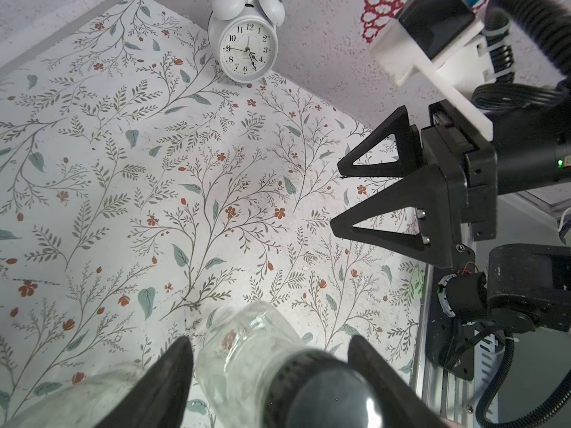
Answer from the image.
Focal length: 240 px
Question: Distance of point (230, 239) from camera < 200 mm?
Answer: no

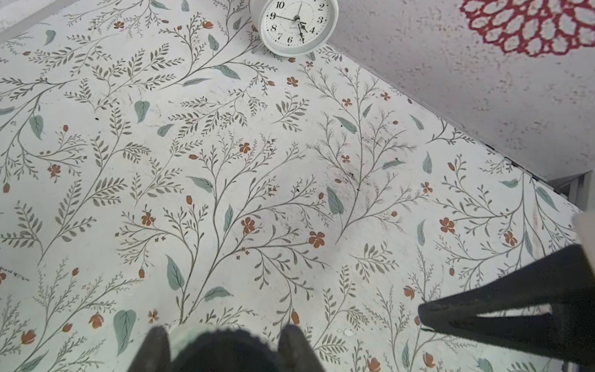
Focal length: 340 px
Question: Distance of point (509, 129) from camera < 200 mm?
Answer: no

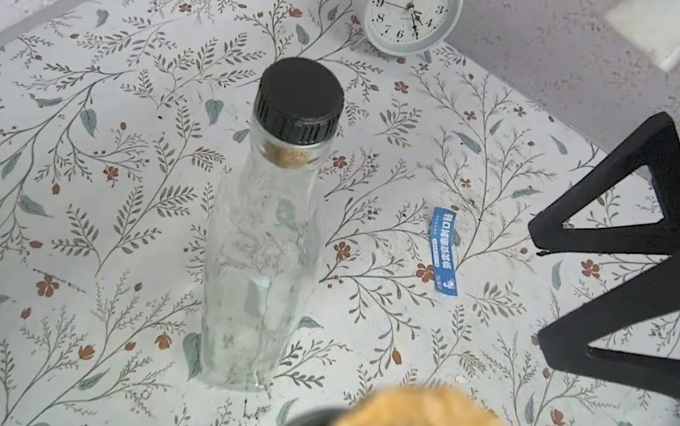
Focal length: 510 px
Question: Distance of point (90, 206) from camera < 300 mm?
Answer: no

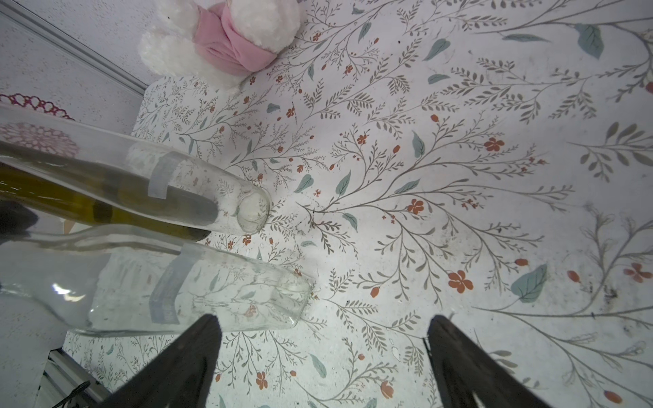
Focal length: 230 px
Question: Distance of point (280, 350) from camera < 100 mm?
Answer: no

